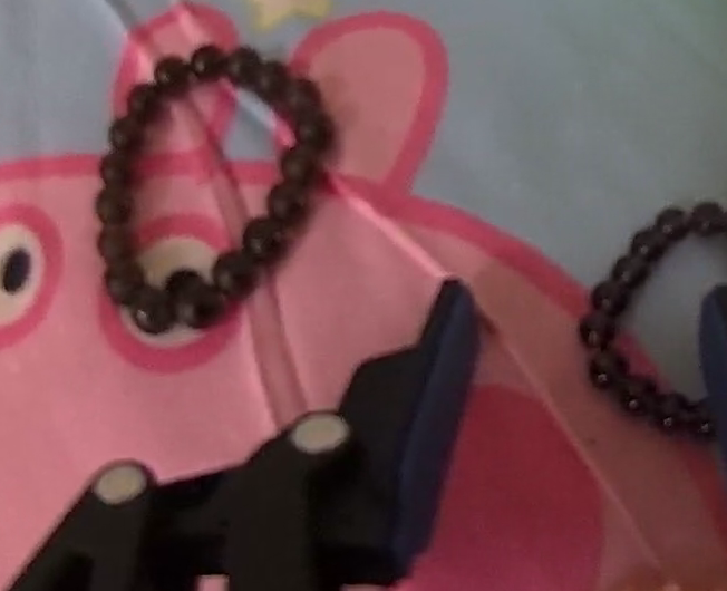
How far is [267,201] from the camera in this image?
0.466 feet

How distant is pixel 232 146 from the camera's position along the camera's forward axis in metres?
0.152

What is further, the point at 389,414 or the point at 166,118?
the point at 166,118

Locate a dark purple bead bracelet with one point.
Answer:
(631, 333)

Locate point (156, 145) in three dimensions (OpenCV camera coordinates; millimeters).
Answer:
(-50, -32, 154)

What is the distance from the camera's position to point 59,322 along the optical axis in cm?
13.7

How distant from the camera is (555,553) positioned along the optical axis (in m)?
0.110

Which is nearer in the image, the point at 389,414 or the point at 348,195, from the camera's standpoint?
the point at 389,414

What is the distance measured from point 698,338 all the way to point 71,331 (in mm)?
127

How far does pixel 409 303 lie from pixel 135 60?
98 mm

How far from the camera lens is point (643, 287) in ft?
0.425

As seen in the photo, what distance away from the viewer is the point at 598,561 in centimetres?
10.9

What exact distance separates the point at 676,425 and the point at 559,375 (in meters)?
0.024

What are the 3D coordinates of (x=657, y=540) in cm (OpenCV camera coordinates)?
(4.8, 4.5, 10.9)

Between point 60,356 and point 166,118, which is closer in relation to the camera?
point 60,356

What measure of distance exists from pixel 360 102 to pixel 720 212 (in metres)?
0.085

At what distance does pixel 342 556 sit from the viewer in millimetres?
77

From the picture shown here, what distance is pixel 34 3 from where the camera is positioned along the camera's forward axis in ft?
0.599
